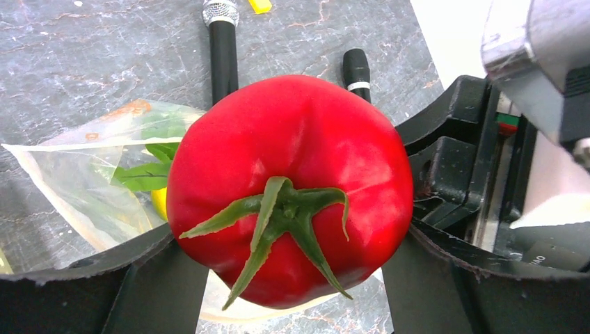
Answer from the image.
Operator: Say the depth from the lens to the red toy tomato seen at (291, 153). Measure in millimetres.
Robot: 85 mm.
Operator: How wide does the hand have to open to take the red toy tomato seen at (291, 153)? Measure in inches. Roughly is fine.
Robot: 3 in.
